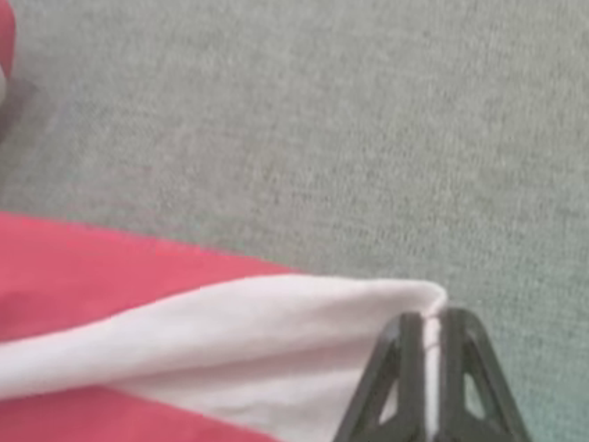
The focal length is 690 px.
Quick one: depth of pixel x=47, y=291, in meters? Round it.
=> Roughly 0.12 m.
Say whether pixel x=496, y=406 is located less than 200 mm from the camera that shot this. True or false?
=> True
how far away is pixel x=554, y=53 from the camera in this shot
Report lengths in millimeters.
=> Close to 191 mm.
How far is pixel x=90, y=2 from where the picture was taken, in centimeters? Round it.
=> It's roughly 22 cm from the lens.
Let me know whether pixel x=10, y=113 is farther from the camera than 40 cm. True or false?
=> False
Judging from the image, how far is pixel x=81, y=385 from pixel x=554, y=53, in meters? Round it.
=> It comes to 0.15 m.
